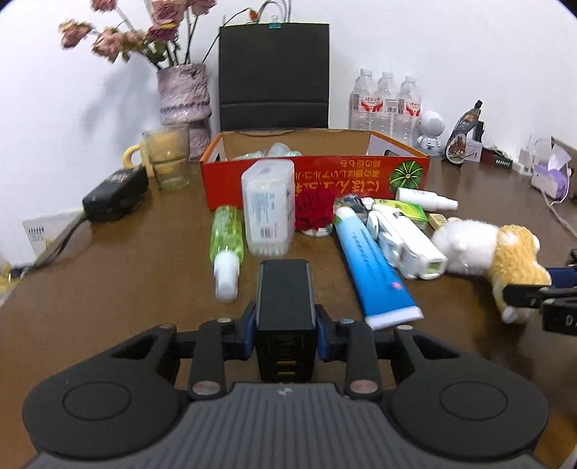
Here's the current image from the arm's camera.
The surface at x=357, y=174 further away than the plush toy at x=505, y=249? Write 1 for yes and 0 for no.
1

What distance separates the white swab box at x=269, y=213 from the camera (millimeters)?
240 millimeters, roughly.

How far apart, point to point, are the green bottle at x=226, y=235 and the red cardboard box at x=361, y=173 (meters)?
0.207 meters

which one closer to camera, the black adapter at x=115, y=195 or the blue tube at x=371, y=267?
The blue tube is in front.

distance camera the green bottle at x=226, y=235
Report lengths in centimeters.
About 24.8 centimeters from the camera.

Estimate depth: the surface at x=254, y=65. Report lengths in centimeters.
50.4 centimeters, roughly.

